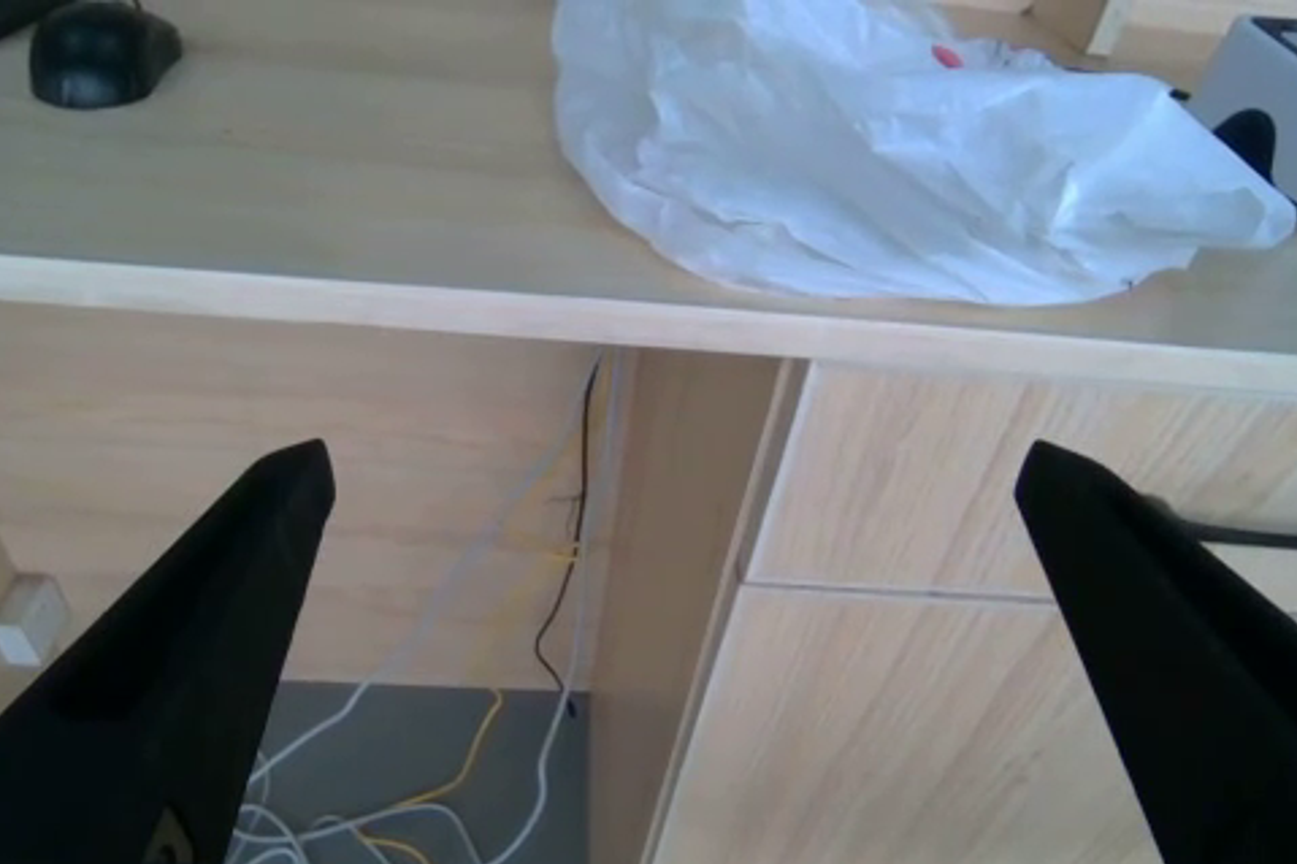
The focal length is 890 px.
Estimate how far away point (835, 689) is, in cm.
46.8
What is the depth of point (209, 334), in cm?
83.1
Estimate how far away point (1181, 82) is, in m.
0.58
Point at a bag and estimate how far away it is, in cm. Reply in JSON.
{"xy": [892, 136], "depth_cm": 25.9}
